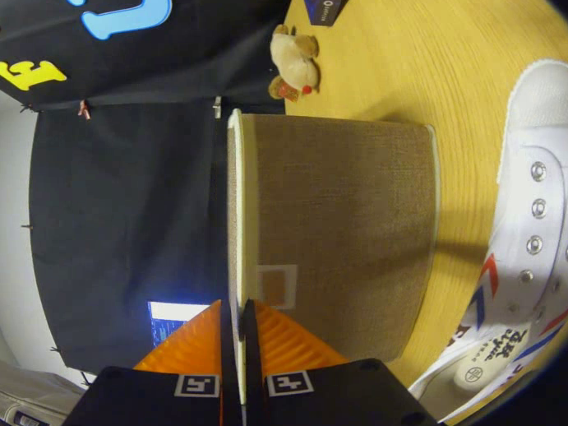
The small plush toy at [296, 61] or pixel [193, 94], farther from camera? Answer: Pixel [193, 94].
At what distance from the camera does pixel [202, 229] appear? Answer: 111.6 centimetres.
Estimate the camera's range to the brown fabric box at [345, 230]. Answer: 18.3 centimetres.
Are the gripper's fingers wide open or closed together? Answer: Closed, or nearly closed
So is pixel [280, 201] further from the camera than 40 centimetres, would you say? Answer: No.
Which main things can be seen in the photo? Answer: Brown fabric box, plush toy, white shoe, table, black cloth, gripper
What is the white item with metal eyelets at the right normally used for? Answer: Wearing on a foot
